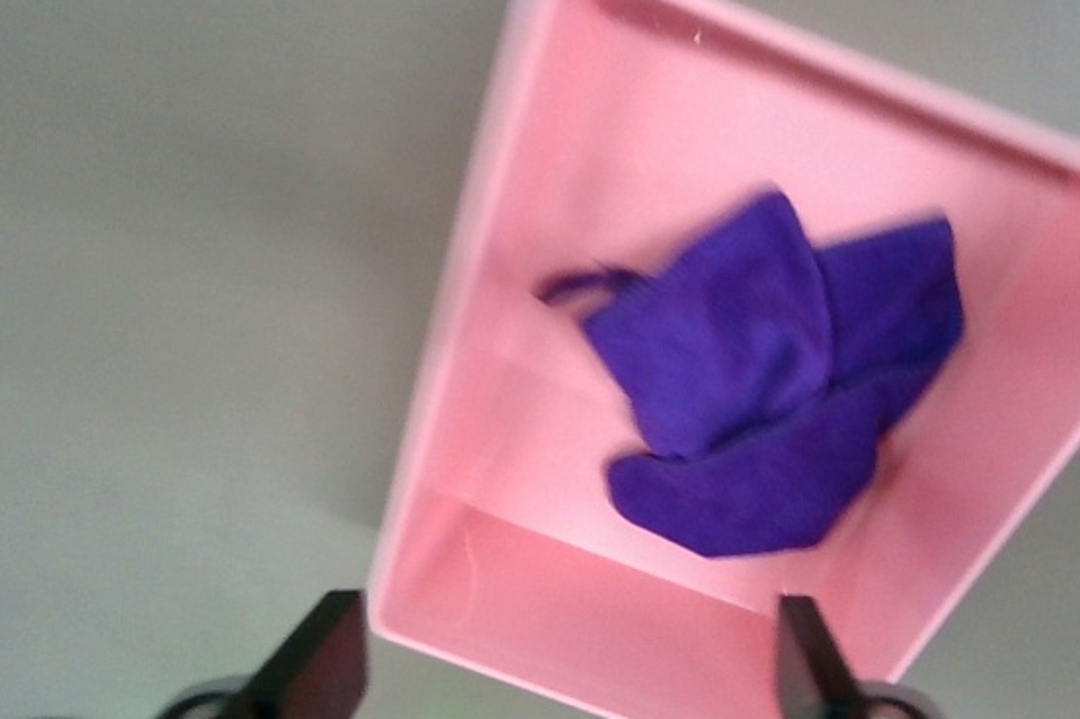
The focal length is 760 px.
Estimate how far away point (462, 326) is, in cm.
30.3
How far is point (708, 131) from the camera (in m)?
0.347
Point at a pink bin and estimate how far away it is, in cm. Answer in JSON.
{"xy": [648, 96], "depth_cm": 34.4}
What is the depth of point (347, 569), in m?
0.496
